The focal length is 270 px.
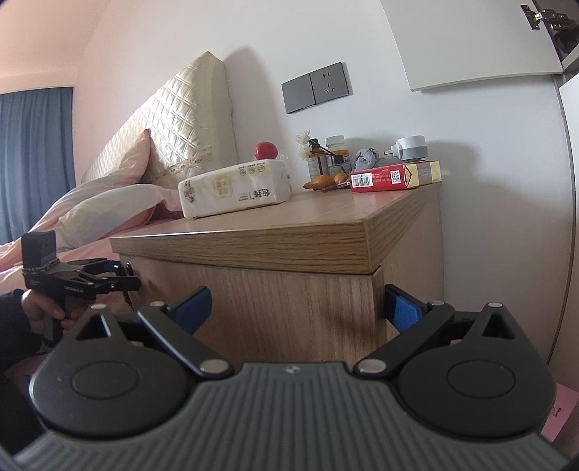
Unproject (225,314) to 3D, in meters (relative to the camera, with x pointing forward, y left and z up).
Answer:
(0.206, 0.056, -0.074)

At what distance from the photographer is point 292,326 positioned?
6.49 inches

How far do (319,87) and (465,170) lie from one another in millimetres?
381

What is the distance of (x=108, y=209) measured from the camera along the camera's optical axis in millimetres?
512

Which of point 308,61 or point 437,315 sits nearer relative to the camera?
point 437,315

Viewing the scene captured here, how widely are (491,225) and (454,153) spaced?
16.7 centimetres

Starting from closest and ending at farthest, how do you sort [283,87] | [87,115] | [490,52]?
[490,52] < [283,87] < [87,115]

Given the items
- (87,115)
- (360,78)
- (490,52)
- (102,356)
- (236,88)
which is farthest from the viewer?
(87,115)

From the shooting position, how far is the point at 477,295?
0.481 meters

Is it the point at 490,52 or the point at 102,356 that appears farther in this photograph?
the point at 490,52

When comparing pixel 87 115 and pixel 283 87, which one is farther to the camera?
pixel 87 115

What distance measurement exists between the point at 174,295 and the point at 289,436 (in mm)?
238

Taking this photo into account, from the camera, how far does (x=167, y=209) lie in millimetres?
609

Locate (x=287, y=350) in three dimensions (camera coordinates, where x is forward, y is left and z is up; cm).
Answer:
(17.4, 0.5, -8.8)

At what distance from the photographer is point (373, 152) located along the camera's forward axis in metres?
0.497

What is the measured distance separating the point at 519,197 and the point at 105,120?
2127 millimetres

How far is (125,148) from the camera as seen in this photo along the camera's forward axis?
0.970 metres

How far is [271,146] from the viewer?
37.1 cm

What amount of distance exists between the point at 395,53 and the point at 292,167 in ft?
1.244

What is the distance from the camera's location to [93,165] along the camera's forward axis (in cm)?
134.2

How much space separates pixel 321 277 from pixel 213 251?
8.3cm

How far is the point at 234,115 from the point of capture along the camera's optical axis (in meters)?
0.752

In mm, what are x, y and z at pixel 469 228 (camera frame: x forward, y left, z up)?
(472, -363, -9)
